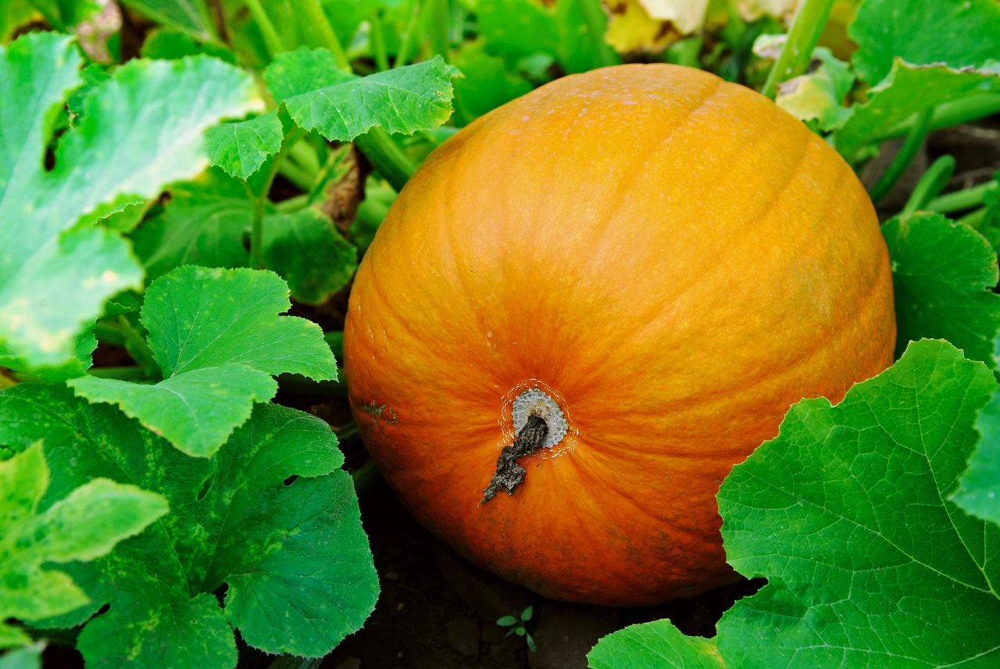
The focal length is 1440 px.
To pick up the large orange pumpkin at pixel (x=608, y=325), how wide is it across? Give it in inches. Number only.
13.7

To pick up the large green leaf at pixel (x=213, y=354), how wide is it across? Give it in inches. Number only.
5.1

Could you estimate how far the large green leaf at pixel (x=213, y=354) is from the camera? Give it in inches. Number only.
33.8

